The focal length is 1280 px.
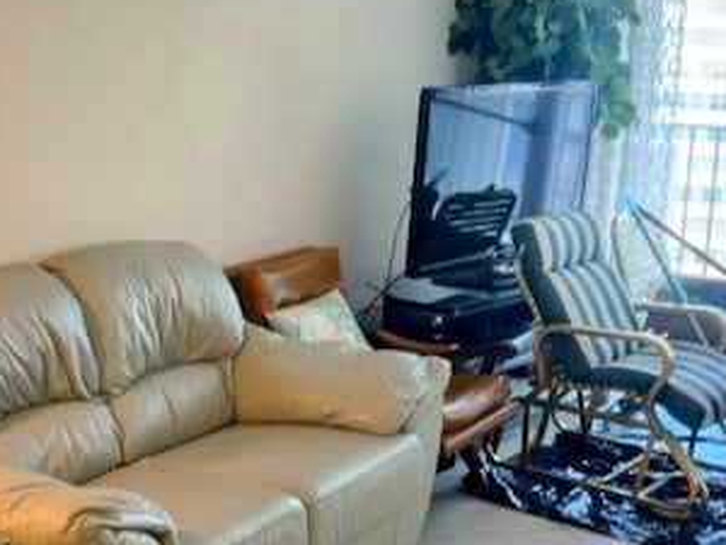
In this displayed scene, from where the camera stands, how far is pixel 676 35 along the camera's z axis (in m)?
5.08

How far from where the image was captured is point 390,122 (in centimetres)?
446

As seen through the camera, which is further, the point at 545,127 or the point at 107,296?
the point at 545,127

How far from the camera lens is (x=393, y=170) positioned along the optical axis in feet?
14.8

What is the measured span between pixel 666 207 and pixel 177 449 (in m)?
2.79

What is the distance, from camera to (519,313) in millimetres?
4169

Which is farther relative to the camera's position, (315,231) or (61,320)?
(315,231)

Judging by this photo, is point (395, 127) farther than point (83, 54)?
Yes

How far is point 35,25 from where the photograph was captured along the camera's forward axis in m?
2.97

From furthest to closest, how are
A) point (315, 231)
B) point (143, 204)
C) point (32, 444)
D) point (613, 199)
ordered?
point (613, 199) → point (315, 231) → point (143, 204) → point (32, 444)

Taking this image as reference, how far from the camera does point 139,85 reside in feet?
10.8

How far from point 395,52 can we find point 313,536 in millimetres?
2176

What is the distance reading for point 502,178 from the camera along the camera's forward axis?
4.37 metres

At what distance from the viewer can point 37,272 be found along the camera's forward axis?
9.61ft

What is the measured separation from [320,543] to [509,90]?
79.9 inches

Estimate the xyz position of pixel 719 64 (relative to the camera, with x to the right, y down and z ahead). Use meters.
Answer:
(1.44, -0.84, 5.27)

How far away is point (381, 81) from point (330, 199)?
49 cm

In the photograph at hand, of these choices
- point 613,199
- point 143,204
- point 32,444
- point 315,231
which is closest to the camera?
point 32,444

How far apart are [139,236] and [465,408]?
1026 mm

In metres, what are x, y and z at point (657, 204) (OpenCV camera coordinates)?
(1.17, -0.27, 5.17)

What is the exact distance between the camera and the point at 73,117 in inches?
123

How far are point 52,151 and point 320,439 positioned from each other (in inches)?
37.7

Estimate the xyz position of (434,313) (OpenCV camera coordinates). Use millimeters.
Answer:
(219, 127, 3945)
